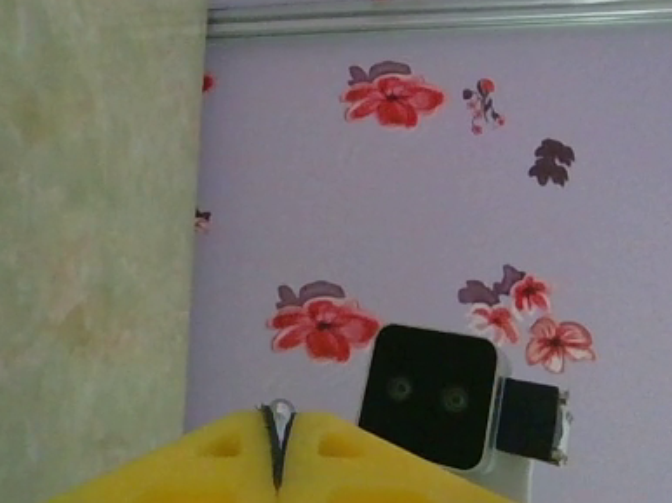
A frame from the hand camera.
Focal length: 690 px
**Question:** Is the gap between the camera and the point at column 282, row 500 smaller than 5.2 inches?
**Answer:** Yes.

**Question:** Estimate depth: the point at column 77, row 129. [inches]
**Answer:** 15.9 inches.

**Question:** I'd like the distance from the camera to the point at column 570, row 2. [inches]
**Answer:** 31.0 inches.

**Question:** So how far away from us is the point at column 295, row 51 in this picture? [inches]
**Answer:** 32.0 inches.

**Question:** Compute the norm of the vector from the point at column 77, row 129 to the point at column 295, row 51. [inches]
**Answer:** 18.0 inches.

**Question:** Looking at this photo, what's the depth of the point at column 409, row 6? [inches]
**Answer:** 31.3 inches.

